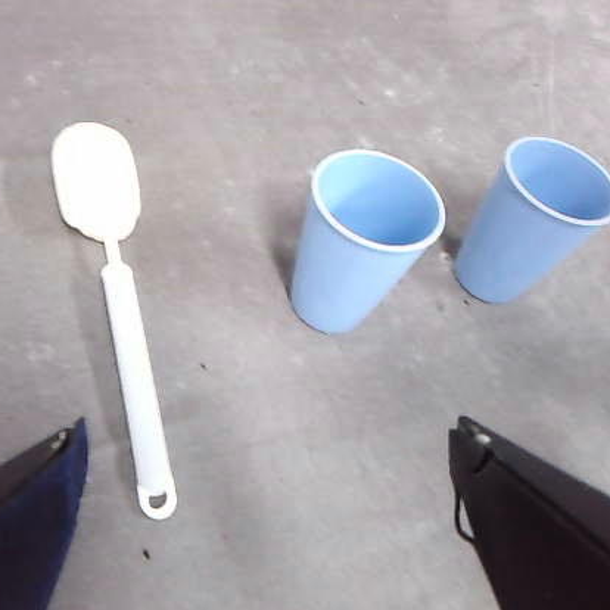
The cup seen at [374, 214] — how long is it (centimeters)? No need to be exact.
12cm.
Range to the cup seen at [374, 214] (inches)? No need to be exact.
18in.
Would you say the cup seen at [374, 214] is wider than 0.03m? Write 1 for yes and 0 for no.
1
